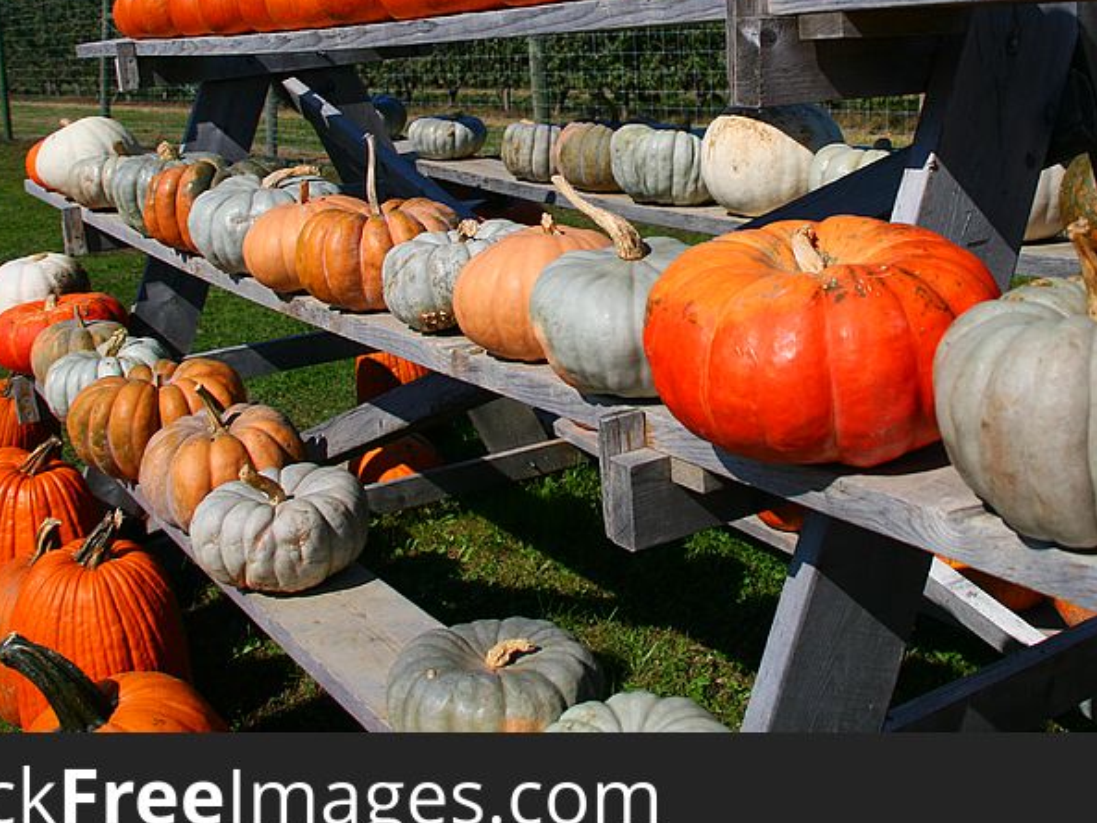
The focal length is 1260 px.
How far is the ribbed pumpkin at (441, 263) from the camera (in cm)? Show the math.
Opposite edges: (504, 218), (423, 333)
True span ≈ 35.2 cm
Apparent span = sqrt((504 - 423)^2 + (333 - 218)^2) = 141 px
Distance = focal length * true span / apparent span = 1260 * 35.2 / 141 = 314.6 cm
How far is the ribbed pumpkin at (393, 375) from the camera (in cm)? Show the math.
Opposite edges: (356, 402), (428, 369)
True span ≈ 35.4 cm
Apparent span = sqrt((428 - 356)^2 + (402 - 369)^2) = 79 px
Distance = focal length * true span / apparent span = 1260 * 35.4 / 79 = 564.6 cm
